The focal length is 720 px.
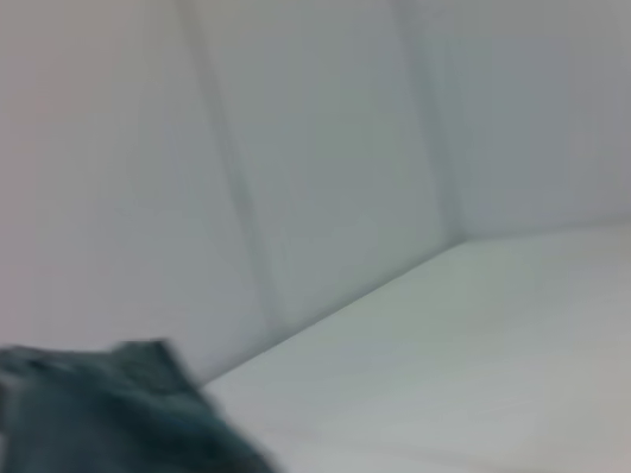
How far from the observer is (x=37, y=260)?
0.766 metres

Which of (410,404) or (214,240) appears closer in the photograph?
(410,404)

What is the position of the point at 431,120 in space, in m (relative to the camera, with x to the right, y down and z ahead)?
(0.170, -0.169, 1.045)

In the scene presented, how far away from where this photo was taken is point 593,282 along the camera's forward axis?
79.3cm

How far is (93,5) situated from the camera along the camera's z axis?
0.785 m

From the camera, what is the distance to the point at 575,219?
0.961 metres

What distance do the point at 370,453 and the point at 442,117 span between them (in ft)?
1.921

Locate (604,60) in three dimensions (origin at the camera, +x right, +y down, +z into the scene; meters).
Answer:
(0.347, -0.212, 0.861)

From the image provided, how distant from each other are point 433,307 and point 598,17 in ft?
1.297

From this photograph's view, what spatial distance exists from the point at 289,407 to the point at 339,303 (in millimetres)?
309

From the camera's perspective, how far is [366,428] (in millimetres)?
609

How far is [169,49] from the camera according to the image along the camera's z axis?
0.838 meters

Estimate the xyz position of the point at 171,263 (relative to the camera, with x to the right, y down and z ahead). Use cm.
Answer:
(-16.9, 3.2, 85.9)

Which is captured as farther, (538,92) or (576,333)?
(538,92)

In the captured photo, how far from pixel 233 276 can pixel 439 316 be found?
261 millimetres

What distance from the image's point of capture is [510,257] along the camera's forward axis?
3.256ft

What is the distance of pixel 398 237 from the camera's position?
3.474ft

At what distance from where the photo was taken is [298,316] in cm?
96.9

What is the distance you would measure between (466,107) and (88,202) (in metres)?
0.522

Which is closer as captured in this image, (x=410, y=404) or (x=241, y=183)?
(x=410, y=404)

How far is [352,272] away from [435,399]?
1.313 ft
